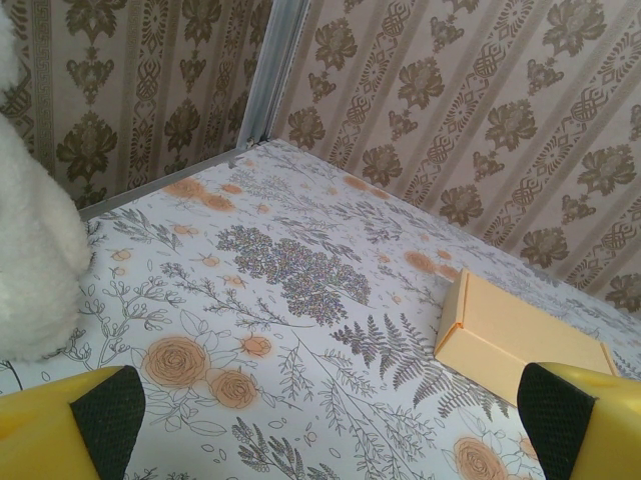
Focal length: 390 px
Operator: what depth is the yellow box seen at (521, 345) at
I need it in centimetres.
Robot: 32.5 cm
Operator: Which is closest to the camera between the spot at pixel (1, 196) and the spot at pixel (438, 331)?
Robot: The spot at pixel (1, 196)
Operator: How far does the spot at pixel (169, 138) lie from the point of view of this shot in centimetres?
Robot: 48.8 cm
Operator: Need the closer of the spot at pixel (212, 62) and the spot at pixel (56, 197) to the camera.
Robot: The spot at pixel (56, 197)
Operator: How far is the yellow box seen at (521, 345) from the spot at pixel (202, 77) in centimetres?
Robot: 46.2 cm
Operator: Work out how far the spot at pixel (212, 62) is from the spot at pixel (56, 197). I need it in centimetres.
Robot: 31.9 cm
